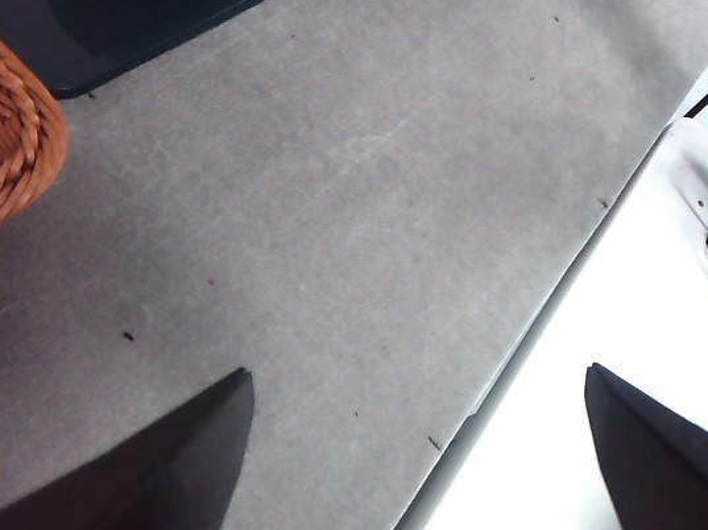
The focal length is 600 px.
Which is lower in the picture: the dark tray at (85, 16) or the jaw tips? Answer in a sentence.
The jaw tips are lower in the picture.

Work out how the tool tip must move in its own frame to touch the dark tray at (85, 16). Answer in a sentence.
It's 17.1 centimetres left, 7.0 centimetres up and 21.9 centimetres forward in the gripper's frame.

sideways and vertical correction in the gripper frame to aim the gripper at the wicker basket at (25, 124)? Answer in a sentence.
It's 14.7 centimetres left and 3.3 centimetres up in the gripper's frame.

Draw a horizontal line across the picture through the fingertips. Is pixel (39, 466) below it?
Yep.

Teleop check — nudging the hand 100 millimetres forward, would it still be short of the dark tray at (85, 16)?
yep

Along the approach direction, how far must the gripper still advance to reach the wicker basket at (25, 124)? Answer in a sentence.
The wicker basket at (25, 124) lies ahead of the gripper tips, along the gripper axis, by 11.7 centimetres.

